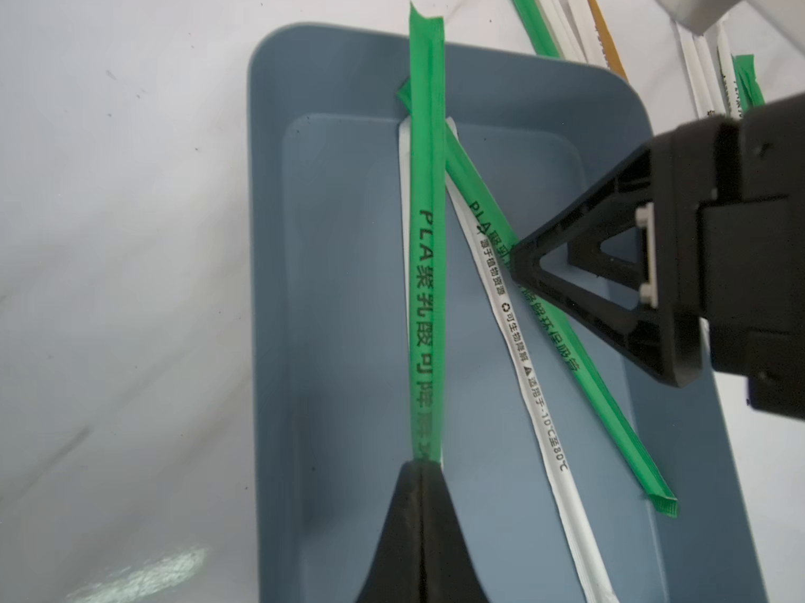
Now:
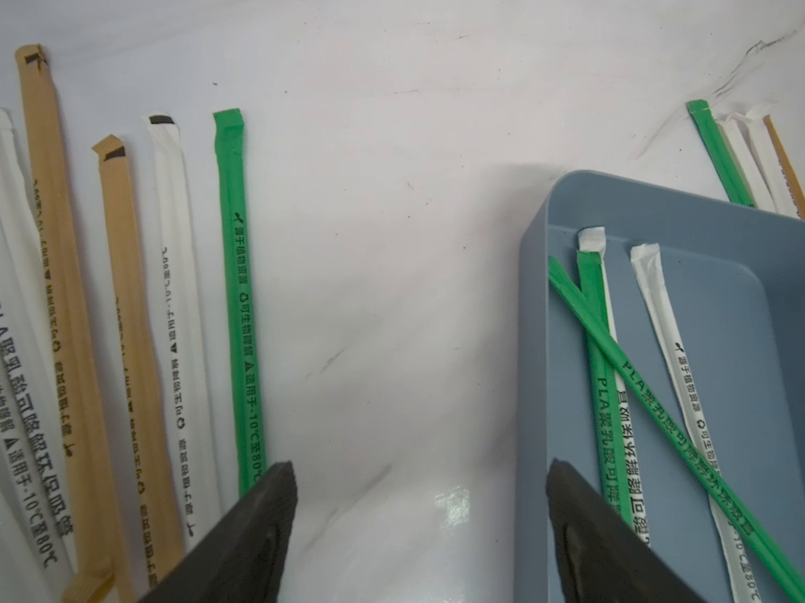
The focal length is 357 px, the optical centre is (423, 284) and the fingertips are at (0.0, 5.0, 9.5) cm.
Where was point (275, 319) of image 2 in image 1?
out of view
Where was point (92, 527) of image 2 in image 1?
out of view
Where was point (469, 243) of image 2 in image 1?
[206, 142]
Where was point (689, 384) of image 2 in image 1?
[492, 267]
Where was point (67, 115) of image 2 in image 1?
out of view
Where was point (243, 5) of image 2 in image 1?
out of view
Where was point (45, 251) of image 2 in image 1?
out of view
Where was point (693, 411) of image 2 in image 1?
[498, 294]
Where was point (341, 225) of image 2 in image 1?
out of view
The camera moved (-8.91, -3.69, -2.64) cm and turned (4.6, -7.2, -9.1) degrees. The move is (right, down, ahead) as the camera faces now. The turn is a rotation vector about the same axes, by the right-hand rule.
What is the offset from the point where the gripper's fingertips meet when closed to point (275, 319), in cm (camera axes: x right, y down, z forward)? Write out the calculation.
Match in image 1: out of view, so can't triangulate
Depth by eye: about 16.5 cm
Right of the camera = (x - centre x) * depth / focal length = (275 - 423) * 16.5 / 357 = -6.8 cm
Down from the camera = (y - centre y) * depth / focal length = (319 - 284) * 16.5 / 357 = 1.6 cm
Offset = (right, down, depth) - fingertips = (-6.8, 1.6, 16.5) - (0.0, 5.0, 9.5) = (-6.8, -3.4, 7.0) cm
Would closing now pinch that exact spot? no
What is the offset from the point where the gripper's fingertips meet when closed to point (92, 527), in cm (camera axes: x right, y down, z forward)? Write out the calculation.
Match in image 1: out of view, so can't triangulate
Depth by eye: about 12.5 cm
Right of the camera: about -11.7 cm
Down from the camera: about 8.0 cm
Offset = (right, down, depth) - fingertips = (-11.7, 8.0, 12.5) - (0.0, 5.0, 9.5) = (-11.7, 3.0, 3.0) cm
Would closing now pinch that exact spot? no
